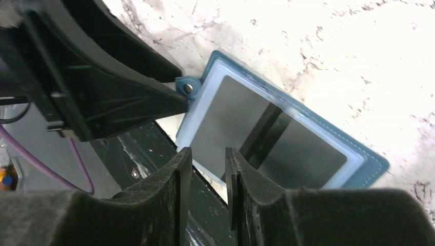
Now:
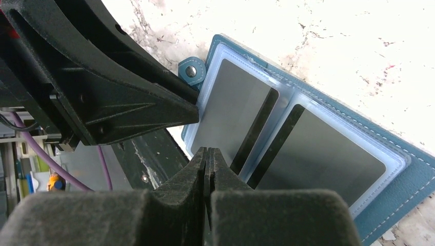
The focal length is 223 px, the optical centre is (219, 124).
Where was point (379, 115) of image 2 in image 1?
[357, 132]
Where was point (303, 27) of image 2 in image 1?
[305, 58]
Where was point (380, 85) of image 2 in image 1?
[360, 111]
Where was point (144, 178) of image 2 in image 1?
[134, 173]
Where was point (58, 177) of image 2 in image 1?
[7, 171]
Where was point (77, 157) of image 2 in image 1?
[36, 150]
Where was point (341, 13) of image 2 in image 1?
[336, 53]
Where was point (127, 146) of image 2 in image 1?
[112, 142]
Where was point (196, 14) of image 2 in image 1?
[201, 25]
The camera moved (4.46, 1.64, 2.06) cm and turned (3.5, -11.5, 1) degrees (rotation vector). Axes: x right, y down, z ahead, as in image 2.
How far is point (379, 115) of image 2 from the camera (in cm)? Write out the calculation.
In image 1: (357, 132)
Lens distortion: small
With the camera's turn undone = (357, 132) rotated by (-3.5, 11.5, -1) degrees = (430, 145)
Disparity in x = 430 - 379 = 51 px
Pixels from centre = 430 - 219 = 211 px
Depth = (focal length * move right - pixels from centre * move ahead) / disparity = (223 * 4.46 - 211 * 2.06) / 51 = (994.58 - 434.66) / 51 = 559.92 / 51 = 11.0 cm
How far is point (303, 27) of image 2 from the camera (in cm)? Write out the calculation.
In image 1: (305, 58)
Lens distortion: small
With the camera's turn undone = (305, 58) rotated by (-3.5, 11.5, -1) degrees = (358, 64)
Disparity in x = 358 - 303 = 55 px
Pixels from centre = 358 - 219 = 139 px
Depth = (focal length * move right - pixels from centre * move ahead) / disparity = (223 * 4.46 - 139 * 2.06) / 55 = (994.58 - 286.34) / 55 = 708.24 / 55 = 12.9 cm
